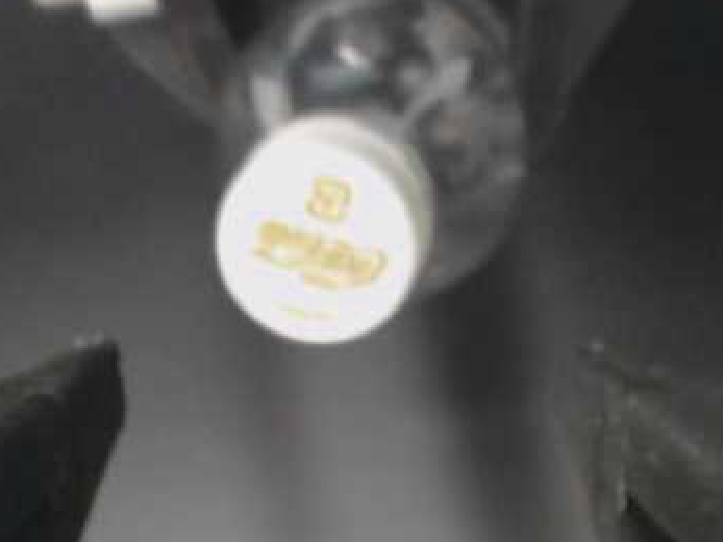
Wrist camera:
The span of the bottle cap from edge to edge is 33mm.
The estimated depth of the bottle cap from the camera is 208mm.
